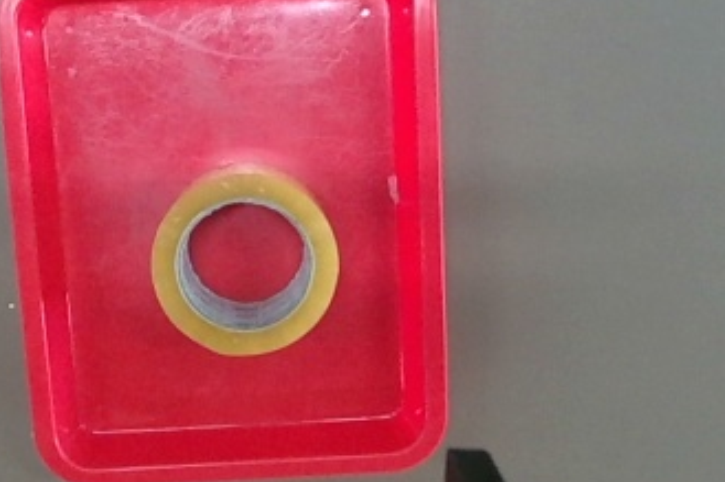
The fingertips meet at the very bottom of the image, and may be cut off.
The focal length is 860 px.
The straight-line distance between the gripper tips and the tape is 39.6 cm.
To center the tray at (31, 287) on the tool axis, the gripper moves 12.8 cm left and 6.2 cm down.
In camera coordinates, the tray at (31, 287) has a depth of 53.2 cm.
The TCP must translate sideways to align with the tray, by 12.8 cm left.
